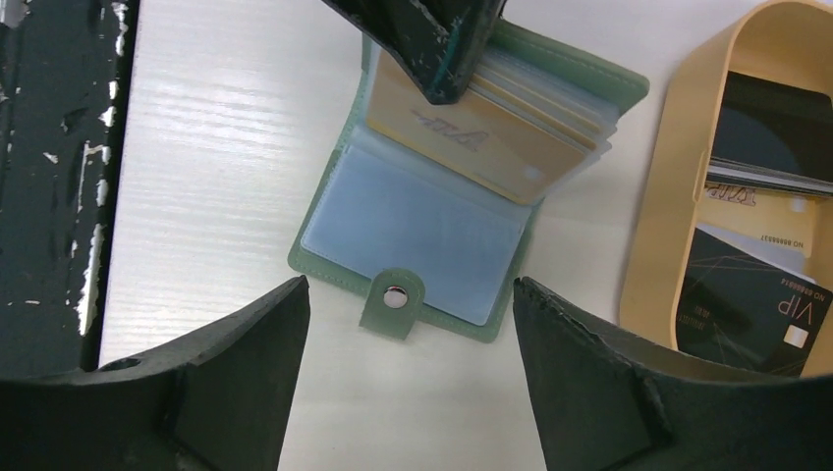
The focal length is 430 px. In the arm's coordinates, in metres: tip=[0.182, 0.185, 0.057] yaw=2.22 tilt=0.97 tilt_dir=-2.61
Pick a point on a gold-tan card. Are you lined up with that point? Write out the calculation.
Gold-tan card: pixel (467, 132)
Spot straight below the gripper: (394, 280)
Gap right in the picture ≈ 0.025 m
Gap up in the picture ≈ 0.060 m
Picture right, in the arm's axes = (cos(yaw), sin(yaw)) = (cos(2.22), sin(2.22)) = (-0.605, 0.797)
Picture up, in the arm's axes = (-sin(yaw), cos(yaw)) = (-0.797, -0.605)
Move = gap right × picture right + gap up × picture up = 0.025 × (-0.605, 0.797) + 0.060 × (-0.797, -0.605) = (-0.063, -0.016) m
Goal = tip + move = (0.182, 0.185) + (-0.063, -0.016) = (0.119, 0.169) m
Distance to move = √((-0.063)² + (-0.016)²) = 0.065 m
Lined up (within 0.02 m)? 0.065 ≥ 0.02, so no
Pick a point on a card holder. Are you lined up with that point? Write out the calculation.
Card holder: pixel (412, 237)
Spot straight below the gripper: (394, 280)
Gap right in the picture ≈ 0.008 m
Gap up in the picture ≈ 0.020 m
Picture right, in the arm's axes = (cos(yaw), sin(yaw)) = (cos(2.22), sin(2.22)) = (-0.605, 0.797)
Picture up, in the arm's axes = (-sin(yaw), cos(yaw)) = (-0.797, -0.605)
Move = gap right × picture right + gap up × picture up = 0.008 × (-0.605, 0.797) + 0.020 × (-0.797, -0.605) = (-0.021, -0.006) m
Goal = tip + move = (0.182, 0.185) + (-0.021, -0.006) = (0.161, 0.179) m
Distance to move = √((-0.021)² + (-0.006)²) = 0.022 m
Lined up (within 0.02 m)? 0.022 ≥ 0.02, so no
